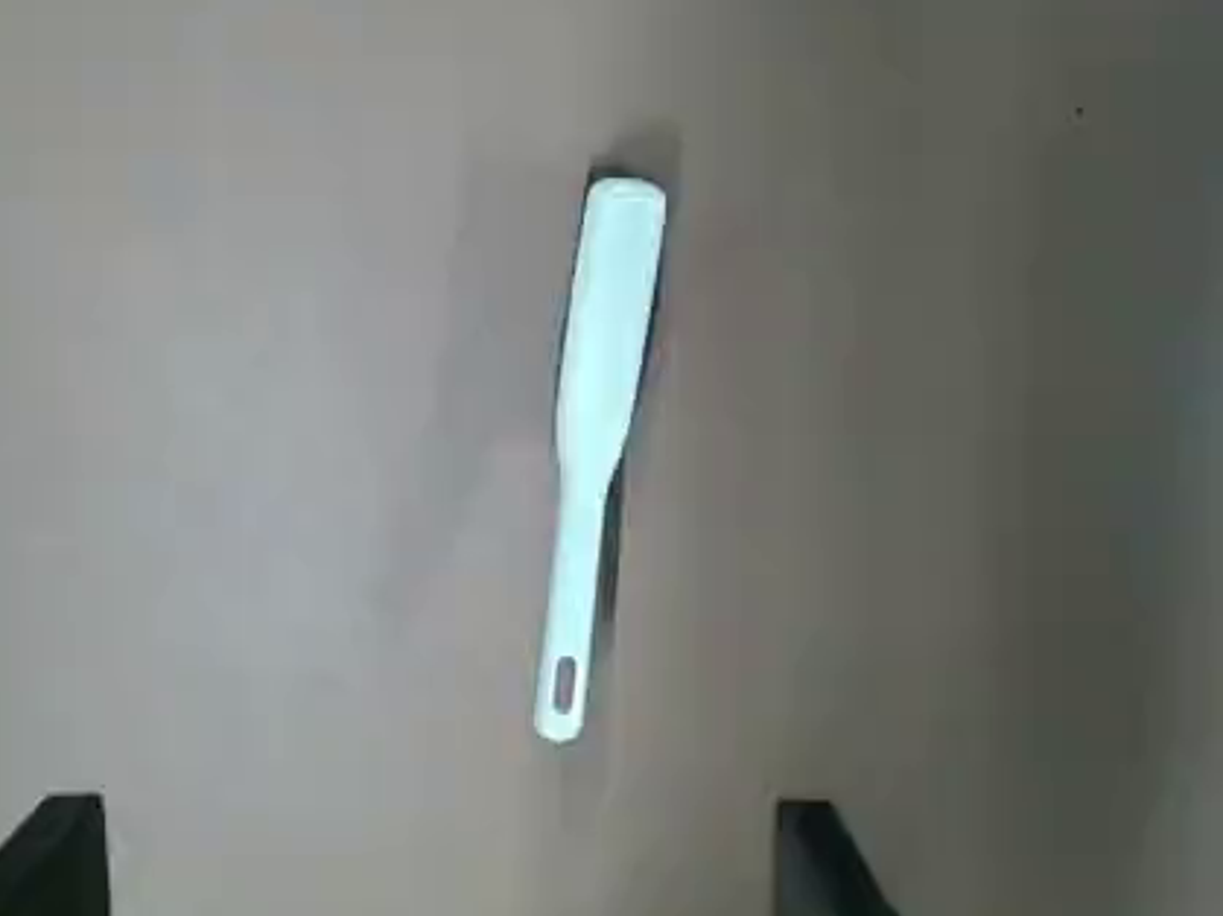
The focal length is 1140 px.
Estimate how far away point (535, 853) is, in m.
0.665
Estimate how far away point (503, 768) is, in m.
0.653
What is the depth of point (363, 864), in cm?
66.6
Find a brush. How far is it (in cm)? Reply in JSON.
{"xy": [623, 217], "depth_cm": 53.7}
